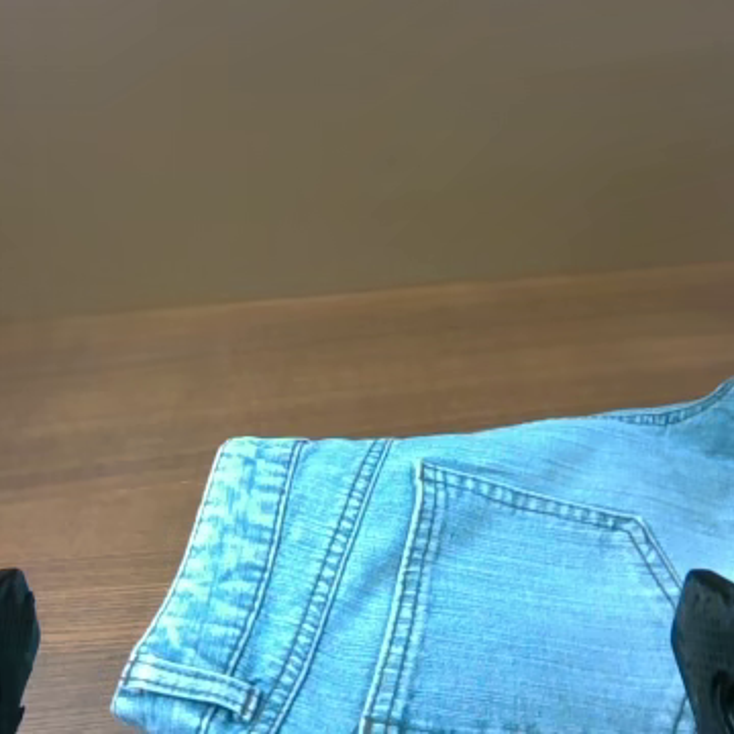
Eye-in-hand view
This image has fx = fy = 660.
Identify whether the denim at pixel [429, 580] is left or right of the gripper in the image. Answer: My answer: right.
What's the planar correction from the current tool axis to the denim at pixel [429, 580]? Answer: It's 3.1 cm to the right and 13.6 cm down in the gripper's frame.
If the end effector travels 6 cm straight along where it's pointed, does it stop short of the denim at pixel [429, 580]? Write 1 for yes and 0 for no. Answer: 1
